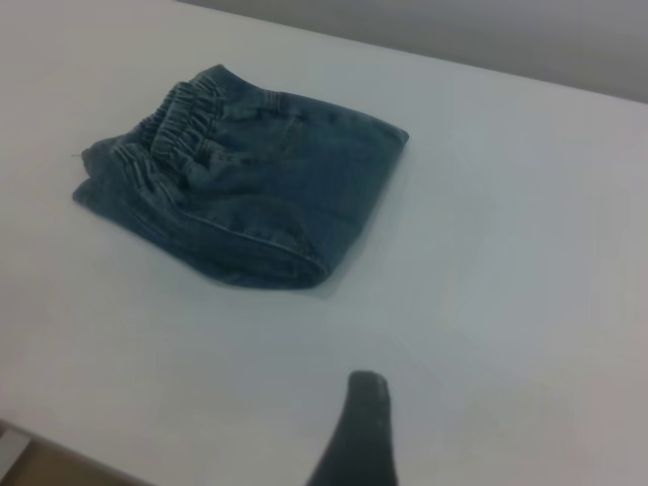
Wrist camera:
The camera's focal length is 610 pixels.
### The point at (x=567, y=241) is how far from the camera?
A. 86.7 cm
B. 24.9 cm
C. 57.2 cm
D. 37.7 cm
C

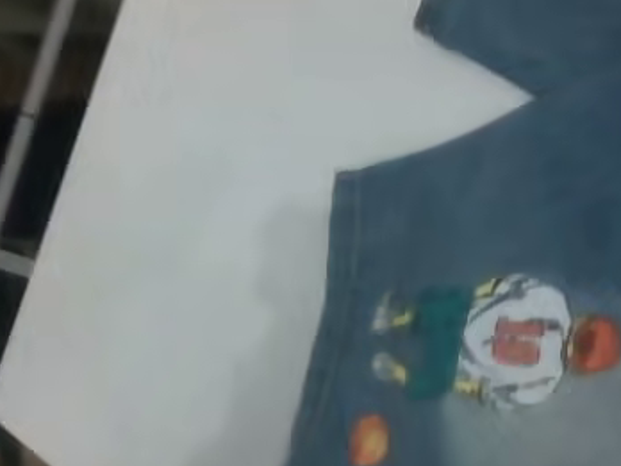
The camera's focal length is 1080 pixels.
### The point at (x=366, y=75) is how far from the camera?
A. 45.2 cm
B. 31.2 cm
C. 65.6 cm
C

